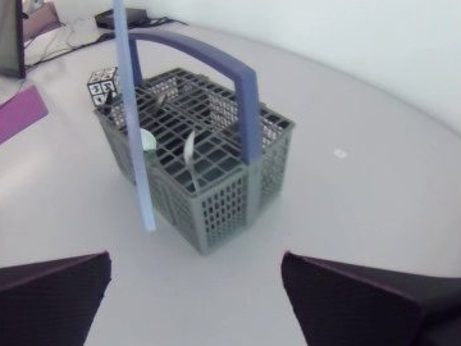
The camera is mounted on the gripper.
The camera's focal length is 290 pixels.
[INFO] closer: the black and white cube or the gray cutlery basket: gray cutlery basket
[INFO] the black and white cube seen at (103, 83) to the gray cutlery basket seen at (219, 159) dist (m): 0.40
